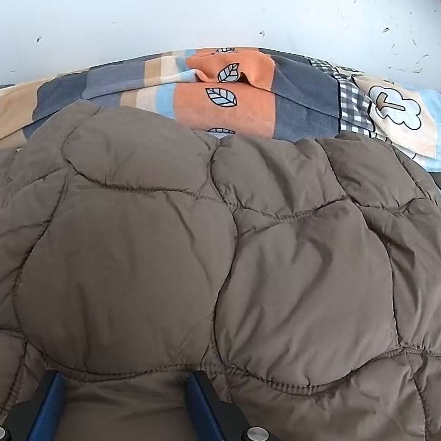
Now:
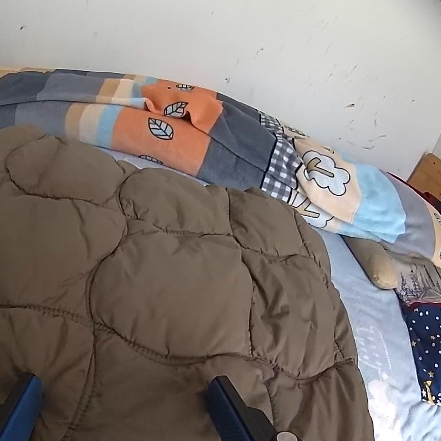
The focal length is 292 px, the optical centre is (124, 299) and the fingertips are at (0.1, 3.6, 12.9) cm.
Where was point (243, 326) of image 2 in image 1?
[387, 314]
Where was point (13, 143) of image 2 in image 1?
[65, 129]
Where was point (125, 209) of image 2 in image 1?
[225, 196]
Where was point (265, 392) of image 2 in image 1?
[414, 391]
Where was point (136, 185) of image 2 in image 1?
[227, 163]
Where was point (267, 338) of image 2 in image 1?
[414, 317]
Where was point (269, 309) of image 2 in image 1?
[410, 275]
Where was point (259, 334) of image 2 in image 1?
[405, 316]
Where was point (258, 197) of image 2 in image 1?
[354, 142]
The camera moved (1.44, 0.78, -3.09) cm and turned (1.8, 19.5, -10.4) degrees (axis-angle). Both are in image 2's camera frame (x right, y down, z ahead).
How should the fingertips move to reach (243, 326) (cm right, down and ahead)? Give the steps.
Same point in image 1: (387, 314)
Lens distortion: too large to triangulate
Depth ≈ 15.1 cm
Right of the camera ≈ 6.6 cm
Down from the camera ≈ 1.4 cm
From the fingertips = (right, down, depth) − fingertips = (6.6, 1.4, 15.1) − (0.1, 3.6, 12.9) = (6.5, -2.2, 2.2) cm
Would the fingertips close on that exact spot? no
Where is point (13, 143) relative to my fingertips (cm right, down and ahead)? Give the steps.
Same point in image 1: (65, 129)
Lens distortion: too large to triangulate
Depth ≈ 19.5 cm
Right of the camera ≈ -8.8 cm
Down from the camera ≈ -12.4 cm
From the fingertips = (right, down, depth) − fingertips = (-8.8, -12.4, 19.5) − (0.1, 3.6, 12.9) = (-8.9, -16.0, 6.6) cm
Would the fingertips close on that exact spot? no
